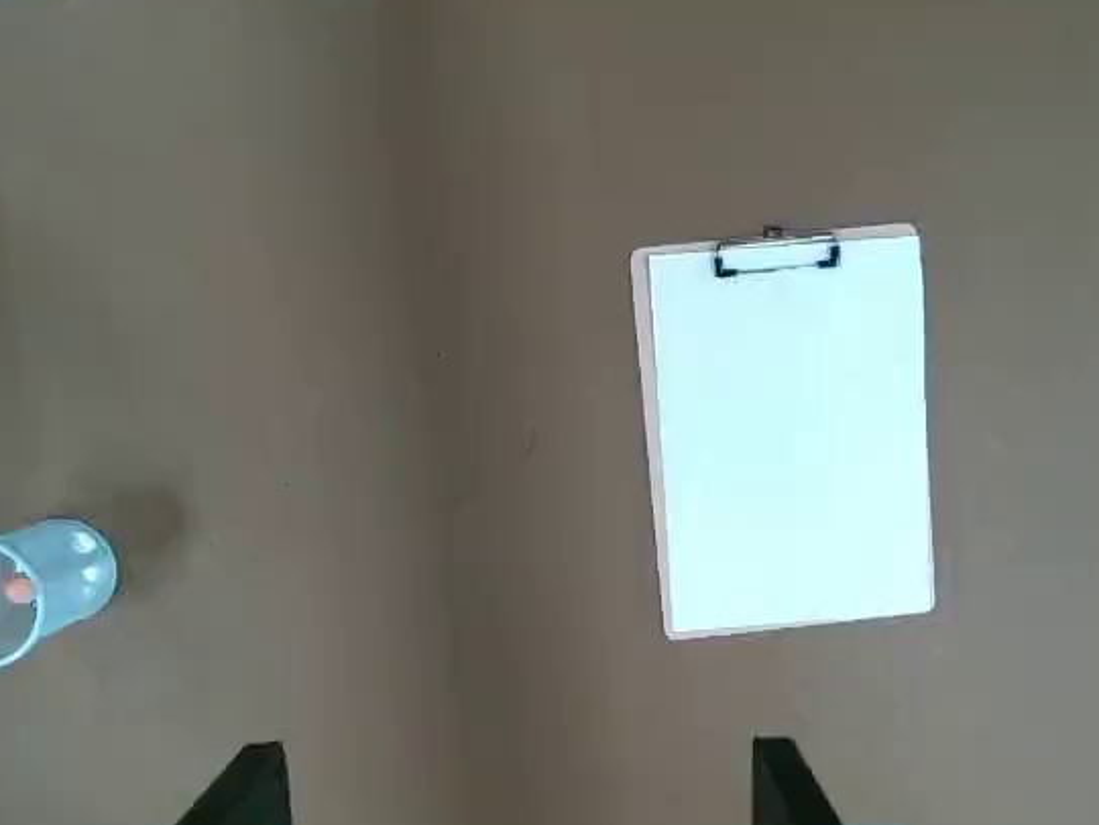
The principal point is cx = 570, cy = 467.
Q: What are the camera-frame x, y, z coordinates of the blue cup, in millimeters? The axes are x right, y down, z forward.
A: (-410, 90, 567)
